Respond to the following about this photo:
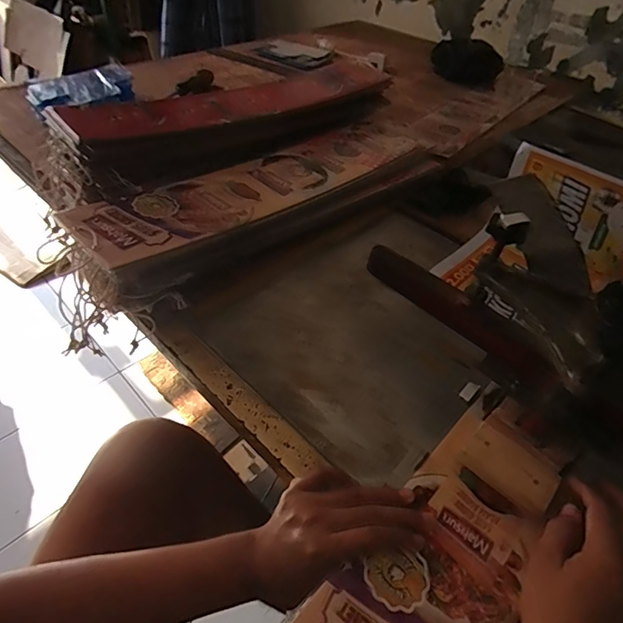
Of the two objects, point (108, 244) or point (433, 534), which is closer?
point (433, 534)

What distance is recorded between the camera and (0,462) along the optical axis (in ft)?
4.211

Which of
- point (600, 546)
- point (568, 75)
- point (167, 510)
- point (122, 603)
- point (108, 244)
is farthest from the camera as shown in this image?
point (568, 75)

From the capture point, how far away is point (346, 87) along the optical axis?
791 millimetres

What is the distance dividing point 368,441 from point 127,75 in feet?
2.700

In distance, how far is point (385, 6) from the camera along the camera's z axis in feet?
6.211

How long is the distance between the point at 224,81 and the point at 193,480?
90.5 centimetres

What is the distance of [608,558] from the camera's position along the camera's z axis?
319mm

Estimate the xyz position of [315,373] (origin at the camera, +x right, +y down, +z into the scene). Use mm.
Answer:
(4, 69, 490)

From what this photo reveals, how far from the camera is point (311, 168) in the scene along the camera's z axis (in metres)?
0.664

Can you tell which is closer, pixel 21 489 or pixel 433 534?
pixel 433 534

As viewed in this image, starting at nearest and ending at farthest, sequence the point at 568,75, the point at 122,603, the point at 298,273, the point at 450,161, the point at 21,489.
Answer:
the point at 122,603, the point at 298,273, the point at 450,161, the point at 21,489, the point at 568,75

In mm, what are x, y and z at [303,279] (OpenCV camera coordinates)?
(-11, -42, 586)

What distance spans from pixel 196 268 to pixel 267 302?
3.70 inches

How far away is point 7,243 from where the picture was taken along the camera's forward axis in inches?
72.98

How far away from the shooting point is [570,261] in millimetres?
434

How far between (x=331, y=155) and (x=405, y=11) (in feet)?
5.025

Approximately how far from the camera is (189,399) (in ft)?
4.805

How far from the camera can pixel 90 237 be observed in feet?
1.536

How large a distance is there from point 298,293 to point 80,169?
0.313 meters

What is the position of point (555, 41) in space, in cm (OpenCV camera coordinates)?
(83.9, -92.6, 151.3)

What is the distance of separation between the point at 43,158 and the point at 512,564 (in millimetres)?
725

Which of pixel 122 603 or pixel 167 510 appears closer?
pixel 122 603
